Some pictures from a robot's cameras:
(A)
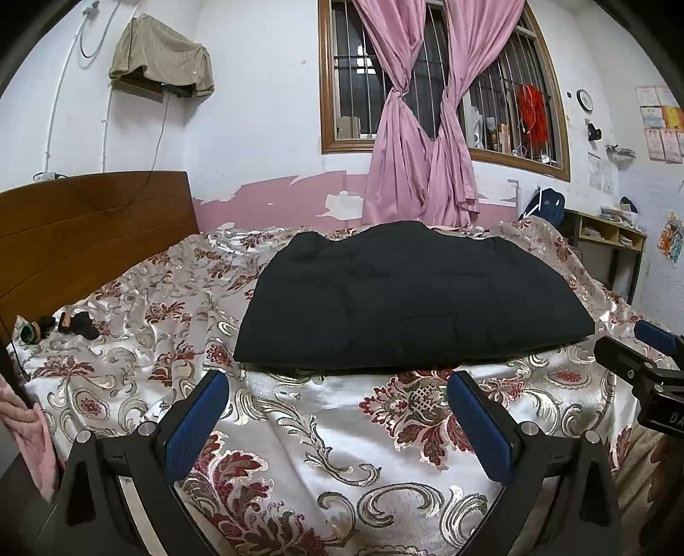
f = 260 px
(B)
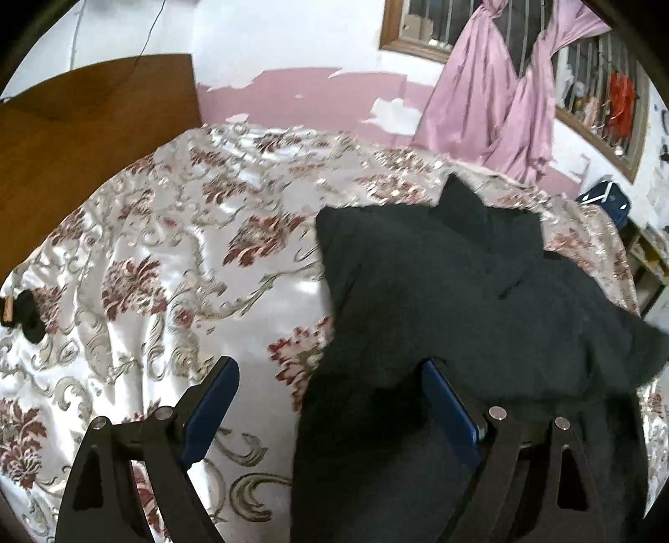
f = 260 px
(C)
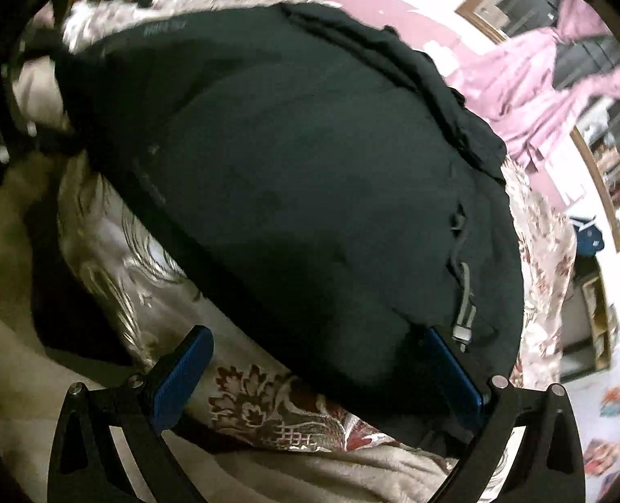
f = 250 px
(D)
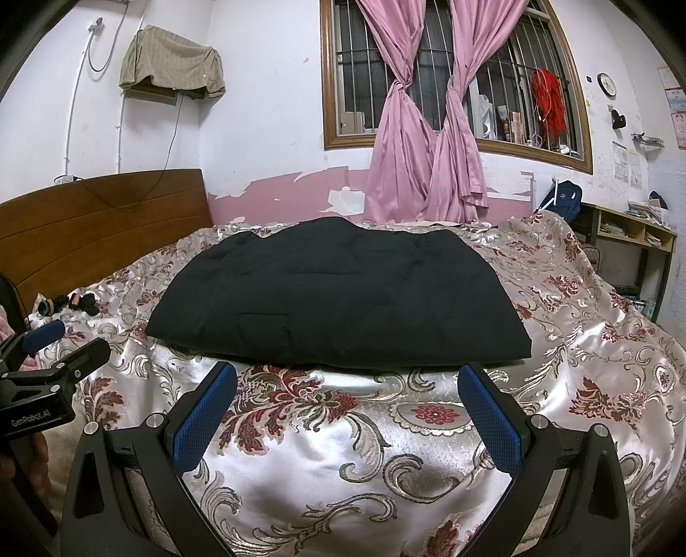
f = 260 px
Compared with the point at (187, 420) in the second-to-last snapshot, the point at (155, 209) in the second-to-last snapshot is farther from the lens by 2.6 centimeters.
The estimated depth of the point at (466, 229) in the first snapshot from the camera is 126.7 centimeters.
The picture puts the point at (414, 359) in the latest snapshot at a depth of 26.3 centimeters.
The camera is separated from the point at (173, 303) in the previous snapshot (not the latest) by 10.1 centimeters.
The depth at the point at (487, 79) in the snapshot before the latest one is 77.4 centimeters.
